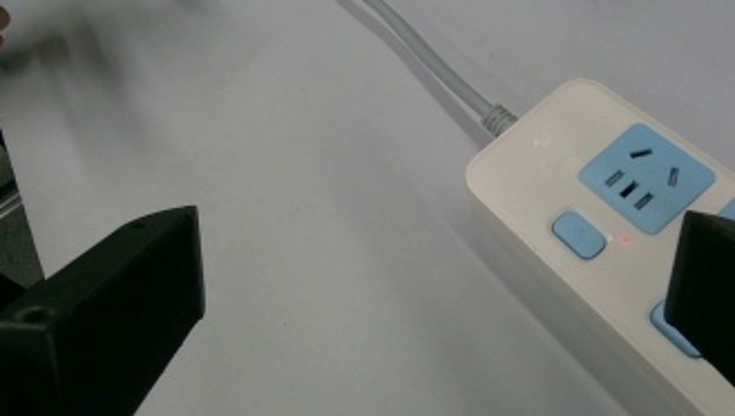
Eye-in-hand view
Prompt: How far off is the strip near (604, 242) from whoever took this picture? (Unit: m)
Response: 0.17m

Prompt: How far off is the spot at (119, 300) from whoever took this picture? (Unit: m)
Response: 0.07m

Prompt: How far off is the spot at (300, 213) from whoever took this picture? (Unit: m)
Response: 0.24m

Prompt: How far off is the spot at (217, 390) from whoever took this picture? (Unit: m)
Response: 0.22m

Prompt: How far off is the spot at (722, 25) from whoever took this picture? (Unit: m)
Response: 0.22m

Prompt: How far off is the spot at (289, 303) from whoever took this picture? (Unit: m)
Response: 0.22m

Prompt: I need the actual distance from the strip near (604, 242) to the spot at (61, 316), not the on-screen one. (Unit: m)
Response: 0.16m

